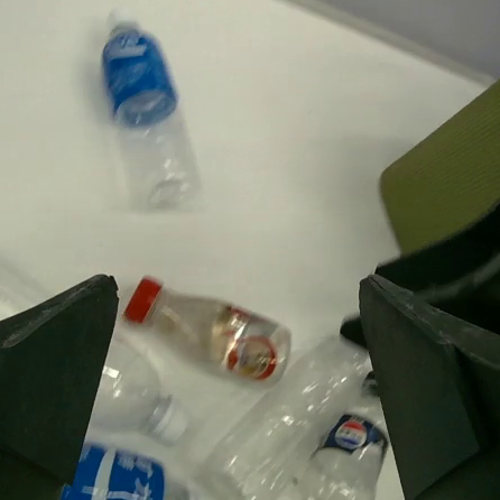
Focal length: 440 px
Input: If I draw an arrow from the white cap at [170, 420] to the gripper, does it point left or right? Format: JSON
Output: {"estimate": "right"}
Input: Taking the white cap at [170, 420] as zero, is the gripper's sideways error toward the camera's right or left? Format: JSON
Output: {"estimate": "right"}
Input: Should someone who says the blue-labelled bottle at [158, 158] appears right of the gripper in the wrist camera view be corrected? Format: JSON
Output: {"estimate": "yes"}
